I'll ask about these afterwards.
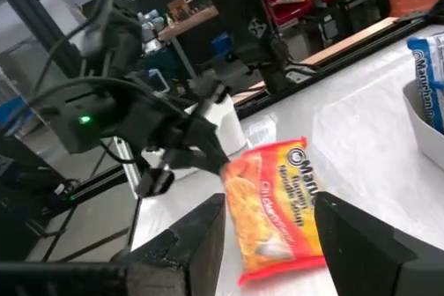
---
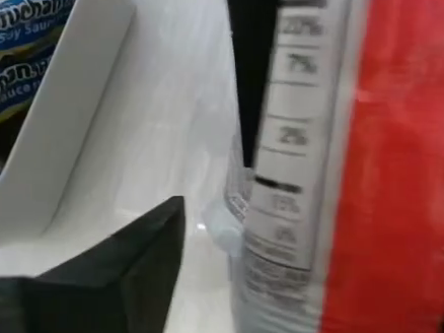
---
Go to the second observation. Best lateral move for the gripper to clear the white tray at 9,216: right.
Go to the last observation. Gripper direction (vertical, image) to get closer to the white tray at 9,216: down.
